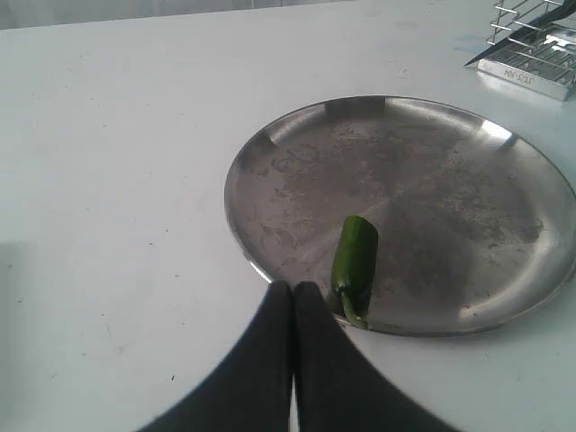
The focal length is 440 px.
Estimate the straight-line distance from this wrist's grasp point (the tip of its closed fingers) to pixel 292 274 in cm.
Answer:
16.4

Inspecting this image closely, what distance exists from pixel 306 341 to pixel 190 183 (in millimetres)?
290

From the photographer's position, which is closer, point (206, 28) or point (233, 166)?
point (233, 166)

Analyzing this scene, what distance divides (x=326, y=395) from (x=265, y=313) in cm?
3.1

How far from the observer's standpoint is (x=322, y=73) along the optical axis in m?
0.517

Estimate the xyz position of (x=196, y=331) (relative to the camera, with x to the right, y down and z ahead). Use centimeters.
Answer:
(-5.2, 7.8, 25.7)

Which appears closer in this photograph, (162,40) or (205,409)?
(205,409)

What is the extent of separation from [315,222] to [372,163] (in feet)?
0.286

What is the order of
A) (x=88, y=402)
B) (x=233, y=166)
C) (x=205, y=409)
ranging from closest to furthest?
(x=205, y=409) < (x=88, y=402) < (x=233, y=166)

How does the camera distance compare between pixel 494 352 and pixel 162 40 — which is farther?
pixel 162 40

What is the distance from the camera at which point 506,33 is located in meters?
0.596

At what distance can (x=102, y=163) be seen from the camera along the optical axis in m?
0.384

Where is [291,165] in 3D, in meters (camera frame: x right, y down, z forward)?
(0.004, -0.026, 0.371)

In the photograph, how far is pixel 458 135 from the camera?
39.7cm

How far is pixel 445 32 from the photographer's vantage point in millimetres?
615

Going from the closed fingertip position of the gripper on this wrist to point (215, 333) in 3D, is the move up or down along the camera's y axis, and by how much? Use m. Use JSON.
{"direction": "down", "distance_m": 0.047}

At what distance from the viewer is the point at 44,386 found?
234mm

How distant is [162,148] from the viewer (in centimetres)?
40.1

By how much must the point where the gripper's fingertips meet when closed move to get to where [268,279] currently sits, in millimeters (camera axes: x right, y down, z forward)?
(-13, 19, 149)

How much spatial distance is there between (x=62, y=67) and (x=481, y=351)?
20.89 inches

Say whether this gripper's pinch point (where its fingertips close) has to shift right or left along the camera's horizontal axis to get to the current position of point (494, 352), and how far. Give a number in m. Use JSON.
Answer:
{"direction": "right", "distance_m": 0.112}

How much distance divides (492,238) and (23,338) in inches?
11.83

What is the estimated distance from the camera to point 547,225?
31.0cm

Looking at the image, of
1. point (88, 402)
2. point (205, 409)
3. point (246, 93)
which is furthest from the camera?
point (246, 93)

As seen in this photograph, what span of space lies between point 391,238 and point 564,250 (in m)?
0.109

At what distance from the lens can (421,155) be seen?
1.244 feet

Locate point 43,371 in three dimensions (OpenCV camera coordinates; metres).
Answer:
(-0.131, 0.094, 0.240)
